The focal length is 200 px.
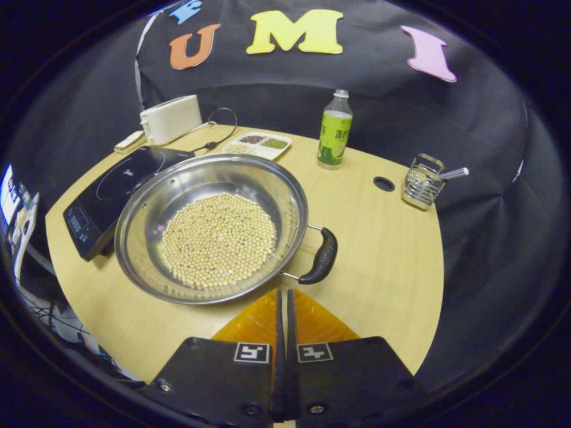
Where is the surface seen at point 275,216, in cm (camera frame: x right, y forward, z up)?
(-1.4, 26.6, -0.3)

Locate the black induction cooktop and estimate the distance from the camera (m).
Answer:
[120, 190], 0.283 m

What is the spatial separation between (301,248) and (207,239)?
5.32 inches

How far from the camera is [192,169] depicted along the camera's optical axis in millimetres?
279

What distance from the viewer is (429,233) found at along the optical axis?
0.29 m

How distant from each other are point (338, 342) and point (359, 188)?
36.9cm

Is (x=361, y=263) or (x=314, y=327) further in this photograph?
(x=361, y=263)

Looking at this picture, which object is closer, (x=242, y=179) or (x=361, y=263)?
(x=361, y=263)

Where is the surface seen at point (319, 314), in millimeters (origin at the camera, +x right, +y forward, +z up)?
(22, 104, -72)

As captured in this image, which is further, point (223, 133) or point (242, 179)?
point (223, 133)

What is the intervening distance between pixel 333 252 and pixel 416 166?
0.29m

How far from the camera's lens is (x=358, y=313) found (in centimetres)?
20.0

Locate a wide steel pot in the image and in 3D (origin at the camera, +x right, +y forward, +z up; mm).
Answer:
(212, 228), at (-106, 260, -24)

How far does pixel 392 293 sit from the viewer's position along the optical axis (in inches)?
8.52

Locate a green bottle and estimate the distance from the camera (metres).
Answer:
[335,130], 0.348 metres

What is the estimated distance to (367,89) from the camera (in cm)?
43.7

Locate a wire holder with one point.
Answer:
(423, 181)

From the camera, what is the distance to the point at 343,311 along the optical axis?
0.20 metres

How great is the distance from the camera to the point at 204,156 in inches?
11.01

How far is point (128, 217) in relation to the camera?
0.672 ft

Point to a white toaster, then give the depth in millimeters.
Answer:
[170,117], 470 millimeters

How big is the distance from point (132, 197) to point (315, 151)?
45.0cm
